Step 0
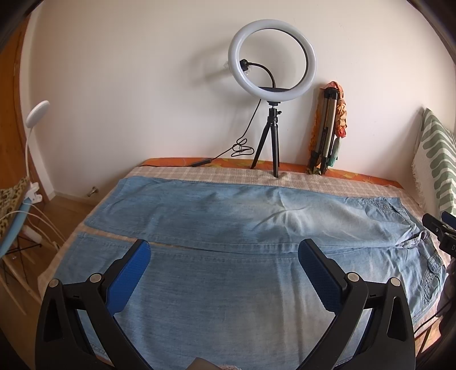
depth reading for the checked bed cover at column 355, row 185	49.0 cm
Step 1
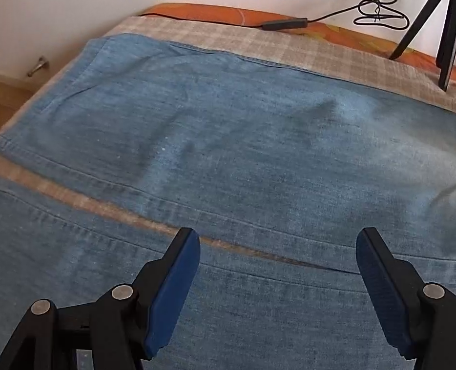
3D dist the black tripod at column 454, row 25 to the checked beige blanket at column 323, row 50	19.0 cm
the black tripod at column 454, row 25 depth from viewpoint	26.4 cm
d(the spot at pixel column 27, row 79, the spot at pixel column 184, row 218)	103.8 cm
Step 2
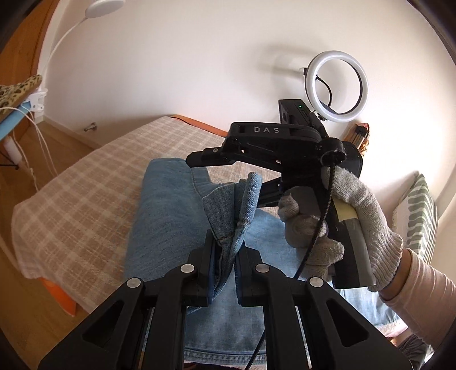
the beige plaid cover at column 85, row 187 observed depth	21.3 cm
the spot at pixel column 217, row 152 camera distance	16.5 cm
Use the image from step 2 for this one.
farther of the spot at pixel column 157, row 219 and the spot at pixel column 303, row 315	the spot at pixel column 157, row 219
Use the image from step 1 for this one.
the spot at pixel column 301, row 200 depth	21.7 cm
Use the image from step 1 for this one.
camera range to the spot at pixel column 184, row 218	21.1 cm
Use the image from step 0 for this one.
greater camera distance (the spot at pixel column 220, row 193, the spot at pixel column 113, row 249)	the spot at pixel column 220, row 193
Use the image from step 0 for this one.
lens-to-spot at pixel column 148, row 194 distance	45.7 cm
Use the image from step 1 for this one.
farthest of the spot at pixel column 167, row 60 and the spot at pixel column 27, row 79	the spot at pixel column 27, row 79
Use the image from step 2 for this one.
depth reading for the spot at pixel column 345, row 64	39.9 cm
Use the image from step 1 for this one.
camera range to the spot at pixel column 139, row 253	19.5 cm
